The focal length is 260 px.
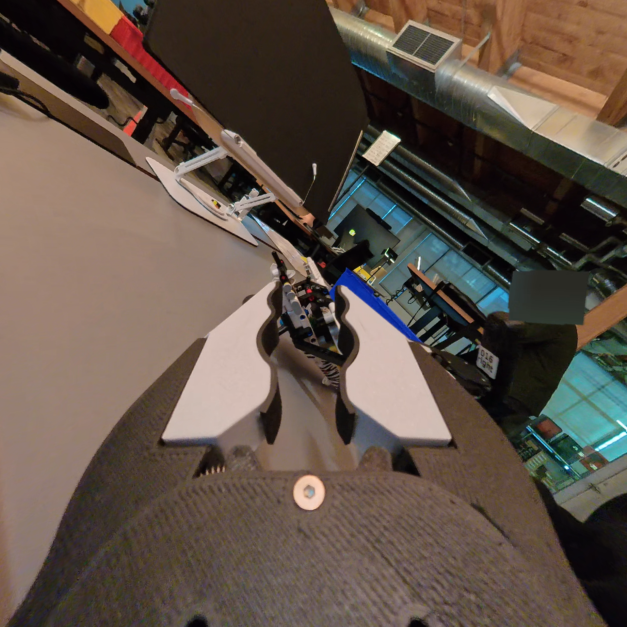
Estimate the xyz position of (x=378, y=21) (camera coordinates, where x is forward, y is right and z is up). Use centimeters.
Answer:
(370.7, 92.3, 411.1)

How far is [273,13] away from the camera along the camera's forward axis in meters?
0.386

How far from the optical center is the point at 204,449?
6.1 cm

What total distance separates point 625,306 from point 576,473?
146.58 inches

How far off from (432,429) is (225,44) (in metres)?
0.508

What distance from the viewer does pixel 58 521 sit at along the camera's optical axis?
0.319ft

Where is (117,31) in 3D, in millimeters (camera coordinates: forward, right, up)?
(1133, -845, 1215)

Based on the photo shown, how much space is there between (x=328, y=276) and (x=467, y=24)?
3.200 m

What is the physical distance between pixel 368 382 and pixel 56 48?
2496 mm

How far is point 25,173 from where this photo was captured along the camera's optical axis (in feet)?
0.726

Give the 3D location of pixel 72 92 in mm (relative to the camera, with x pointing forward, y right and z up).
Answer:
(1474, -1349, 1236)

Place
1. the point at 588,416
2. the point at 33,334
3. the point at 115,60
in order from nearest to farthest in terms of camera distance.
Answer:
1. the point at 33,334
2. the point at 115,60
3. the point at 588,416

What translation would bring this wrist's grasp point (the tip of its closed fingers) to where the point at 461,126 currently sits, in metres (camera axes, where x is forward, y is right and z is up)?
(3.586, 2.105, 2.638)

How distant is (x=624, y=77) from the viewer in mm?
1918

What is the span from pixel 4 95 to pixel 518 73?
4257 mm

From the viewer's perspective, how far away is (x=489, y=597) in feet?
0.127

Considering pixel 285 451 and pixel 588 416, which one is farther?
pixel 588 416

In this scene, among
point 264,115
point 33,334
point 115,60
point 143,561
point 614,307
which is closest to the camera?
point 143,561

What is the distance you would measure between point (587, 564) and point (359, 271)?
14.853 feet

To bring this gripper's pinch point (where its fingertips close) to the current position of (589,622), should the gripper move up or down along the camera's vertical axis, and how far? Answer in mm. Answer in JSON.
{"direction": "down", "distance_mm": 61}

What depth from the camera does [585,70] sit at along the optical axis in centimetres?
241.7

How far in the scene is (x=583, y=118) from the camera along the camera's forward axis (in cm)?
210.2

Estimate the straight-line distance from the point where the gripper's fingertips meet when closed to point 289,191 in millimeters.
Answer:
439

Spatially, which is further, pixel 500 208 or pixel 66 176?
pixel 500 208

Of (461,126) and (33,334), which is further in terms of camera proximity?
(461,126)

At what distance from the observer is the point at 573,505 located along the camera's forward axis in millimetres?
2751

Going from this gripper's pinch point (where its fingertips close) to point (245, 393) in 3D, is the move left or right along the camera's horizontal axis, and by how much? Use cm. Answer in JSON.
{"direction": "left", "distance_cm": 1.9}
